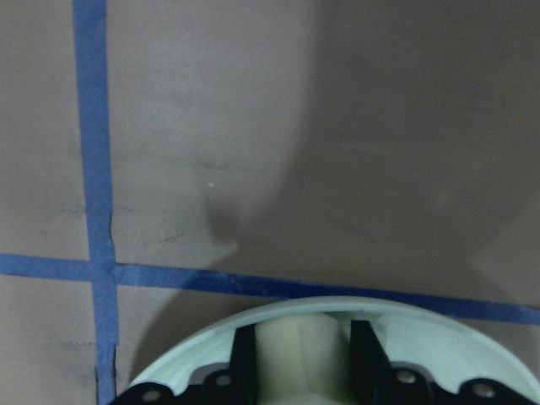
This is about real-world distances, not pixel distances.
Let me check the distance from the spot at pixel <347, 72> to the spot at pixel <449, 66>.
About 1.3 inches
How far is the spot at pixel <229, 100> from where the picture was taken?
About 5.1 inches
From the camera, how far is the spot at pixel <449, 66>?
About 5.0 inches
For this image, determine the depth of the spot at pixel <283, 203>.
About 5.7 inches
